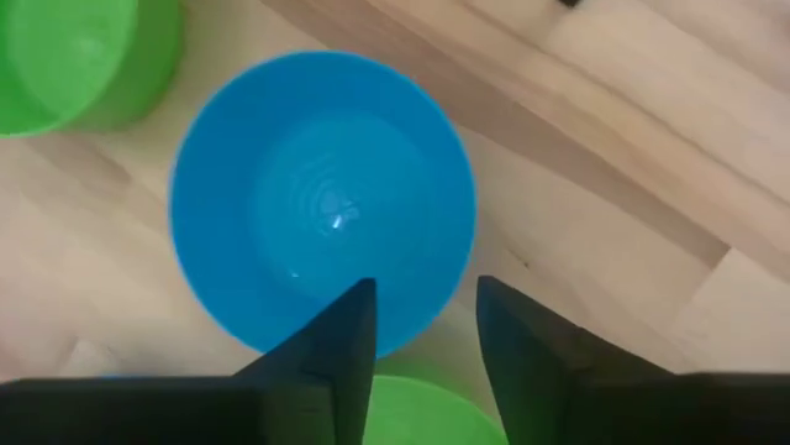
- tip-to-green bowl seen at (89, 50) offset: left: 16.4 centimetres, up: 6.8 centimetres, forward: 12.3 centimetres
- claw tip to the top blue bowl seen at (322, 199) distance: 10.0 centimetres
